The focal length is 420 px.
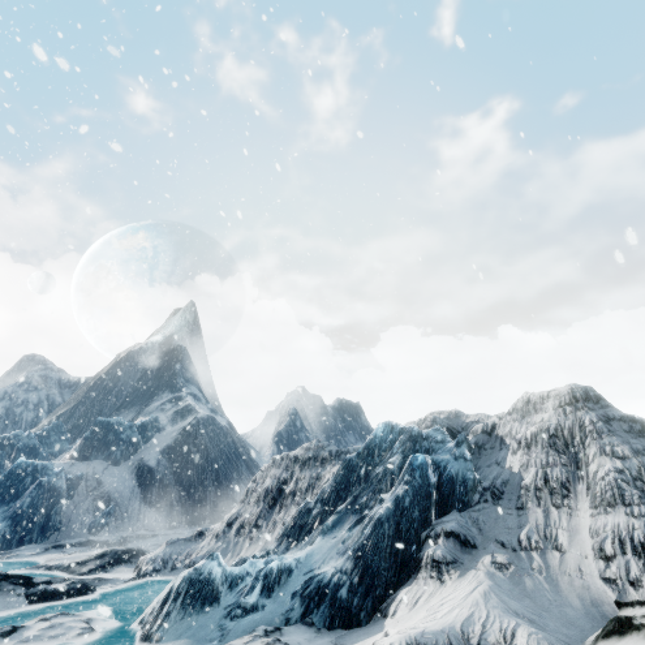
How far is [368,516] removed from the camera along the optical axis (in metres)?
13.2

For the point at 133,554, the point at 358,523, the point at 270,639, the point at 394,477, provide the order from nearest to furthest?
the point at 270,639
the point at 358,523
the point at 394,477
the point at 133,554

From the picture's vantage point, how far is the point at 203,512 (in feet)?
125

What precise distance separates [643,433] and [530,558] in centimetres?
482

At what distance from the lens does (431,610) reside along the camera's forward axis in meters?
9.06

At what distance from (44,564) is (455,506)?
67.3ft

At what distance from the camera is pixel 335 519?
13.8 meters

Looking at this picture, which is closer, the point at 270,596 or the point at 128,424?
the point at 270,596

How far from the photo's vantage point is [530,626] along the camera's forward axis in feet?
25.5

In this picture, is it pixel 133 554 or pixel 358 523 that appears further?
pixel 133 554

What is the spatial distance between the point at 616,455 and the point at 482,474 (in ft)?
13.3

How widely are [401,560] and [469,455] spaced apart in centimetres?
444

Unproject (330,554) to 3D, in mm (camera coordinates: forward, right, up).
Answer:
(12140, 206, -6419)

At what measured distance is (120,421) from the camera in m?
44.0

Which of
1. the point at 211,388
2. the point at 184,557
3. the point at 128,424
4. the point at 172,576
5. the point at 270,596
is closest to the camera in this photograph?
the point at 270,596

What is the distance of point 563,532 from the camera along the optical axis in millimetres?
10324

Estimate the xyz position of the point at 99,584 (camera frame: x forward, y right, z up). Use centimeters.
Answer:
(1628, -828, -970)

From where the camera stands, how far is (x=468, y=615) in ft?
27.2

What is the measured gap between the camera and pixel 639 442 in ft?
36.9

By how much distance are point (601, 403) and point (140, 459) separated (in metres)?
39.8

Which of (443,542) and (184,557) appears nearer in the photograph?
(443,542)

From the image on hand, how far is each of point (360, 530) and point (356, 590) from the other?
5.92ft

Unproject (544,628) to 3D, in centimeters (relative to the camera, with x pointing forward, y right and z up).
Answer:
(792, 394, -544)
